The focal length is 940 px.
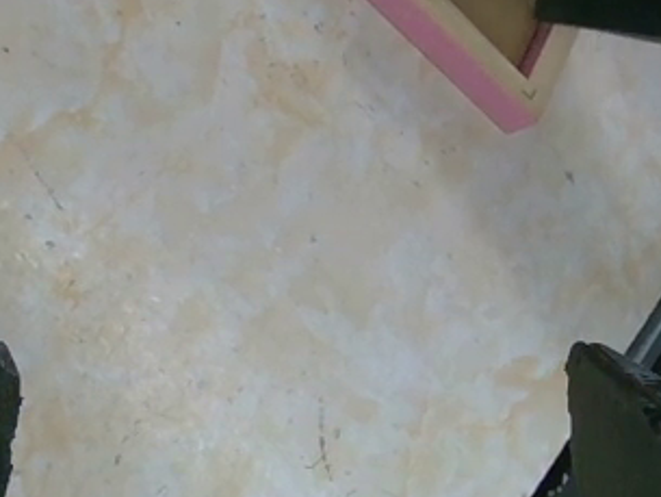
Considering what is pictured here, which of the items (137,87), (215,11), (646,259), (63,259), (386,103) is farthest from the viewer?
(646,259)

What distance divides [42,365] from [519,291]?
0.227 m

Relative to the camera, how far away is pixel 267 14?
38.9 centimetres

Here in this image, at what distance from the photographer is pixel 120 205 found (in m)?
0.339

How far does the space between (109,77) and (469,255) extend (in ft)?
0.592

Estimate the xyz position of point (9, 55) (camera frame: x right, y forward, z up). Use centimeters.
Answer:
(-11.3, 32.5, 6.8)

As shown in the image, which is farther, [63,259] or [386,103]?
[386,103]

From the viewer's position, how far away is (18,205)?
318mm

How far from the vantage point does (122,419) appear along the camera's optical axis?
32.6cm

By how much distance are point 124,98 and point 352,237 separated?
4.35 inches

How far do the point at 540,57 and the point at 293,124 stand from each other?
0.445ft

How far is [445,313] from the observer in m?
0.416

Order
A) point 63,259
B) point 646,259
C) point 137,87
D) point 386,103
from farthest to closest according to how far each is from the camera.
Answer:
1. point 646,259
2. point 386,103
3. point 137,87
4. point 63,259

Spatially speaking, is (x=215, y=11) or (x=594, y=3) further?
(x=594, y=3)

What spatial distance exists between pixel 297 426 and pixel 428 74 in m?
0.174

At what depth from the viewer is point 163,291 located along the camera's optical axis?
0.343 meters

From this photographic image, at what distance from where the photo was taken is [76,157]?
33.2 centimetres

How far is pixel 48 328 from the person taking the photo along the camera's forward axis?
31.7 cm

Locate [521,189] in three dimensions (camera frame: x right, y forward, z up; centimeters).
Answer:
(9.1, 45.5, 2.8)

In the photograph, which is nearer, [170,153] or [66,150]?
[66,150]

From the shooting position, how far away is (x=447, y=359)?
0.412 m

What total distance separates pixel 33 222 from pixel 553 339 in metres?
0.251

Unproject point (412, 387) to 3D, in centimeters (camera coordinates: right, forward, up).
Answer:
(3.4, 39.9, -5.9)
